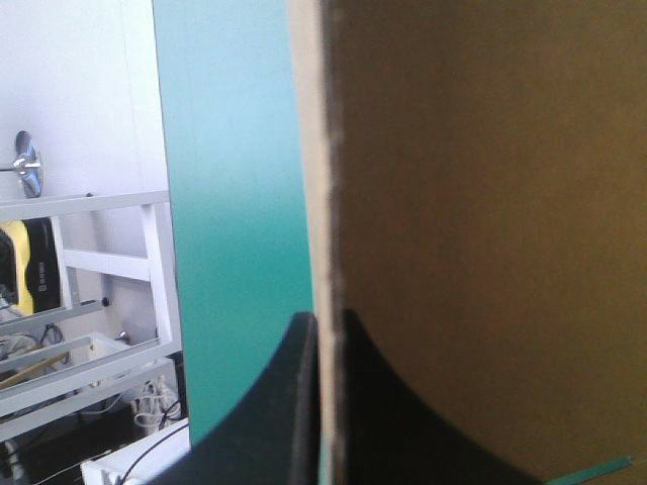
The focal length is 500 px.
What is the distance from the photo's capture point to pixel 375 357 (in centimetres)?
9.3

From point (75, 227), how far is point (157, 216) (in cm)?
102.8

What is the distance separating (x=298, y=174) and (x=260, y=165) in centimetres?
4.7

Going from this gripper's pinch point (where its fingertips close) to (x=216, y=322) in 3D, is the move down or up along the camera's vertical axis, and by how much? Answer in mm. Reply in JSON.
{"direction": "down", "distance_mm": 74}

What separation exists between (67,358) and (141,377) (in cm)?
91.7

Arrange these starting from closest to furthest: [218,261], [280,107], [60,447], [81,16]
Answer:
[280,107] → [218,261] → [60,447] → [81,16]

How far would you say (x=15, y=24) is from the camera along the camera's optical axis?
9.592 ft

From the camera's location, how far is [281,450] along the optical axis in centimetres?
6.5

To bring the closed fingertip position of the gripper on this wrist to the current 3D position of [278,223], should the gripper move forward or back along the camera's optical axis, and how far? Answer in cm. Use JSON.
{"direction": "forward", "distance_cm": 29.8}

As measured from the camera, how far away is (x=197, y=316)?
526 mm

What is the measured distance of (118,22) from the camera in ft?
7.023

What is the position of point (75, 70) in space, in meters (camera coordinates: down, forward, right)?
(-0.717, 2.450, -1.186)

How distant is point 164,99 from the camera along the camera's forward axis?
0.518 meters

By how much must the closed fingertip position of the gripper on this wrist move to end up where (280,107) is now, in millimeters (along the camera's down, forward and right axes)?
(-120, 280, -33)

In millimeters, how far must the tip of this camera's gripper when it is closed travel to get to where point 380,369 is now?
33

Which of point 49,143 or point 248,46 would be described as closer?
point 248,46

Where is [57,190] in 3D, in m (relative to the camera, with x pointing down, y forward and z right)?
(-0.150, 2.779, -1.446)

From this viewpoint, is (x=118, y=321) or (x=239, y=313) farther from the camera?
(x=118, y=321)

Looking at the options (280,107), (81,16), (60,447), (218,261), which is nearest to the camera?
(280,107)

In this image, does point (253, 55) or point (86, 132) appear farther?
point (86, 132)

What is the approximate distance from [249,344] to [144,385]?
1827mm

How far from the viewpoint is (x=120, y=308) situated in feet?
8.233

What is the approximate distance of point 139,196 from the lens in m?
1.874

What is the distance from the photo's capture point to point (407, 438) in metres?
0.068

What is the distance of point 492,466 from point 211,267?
454 mm

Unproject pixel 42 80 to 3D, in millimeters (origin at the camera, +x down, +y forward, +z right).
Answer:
(-748, 2748, -1505)

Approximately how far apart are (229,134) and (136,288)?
6.873 ft
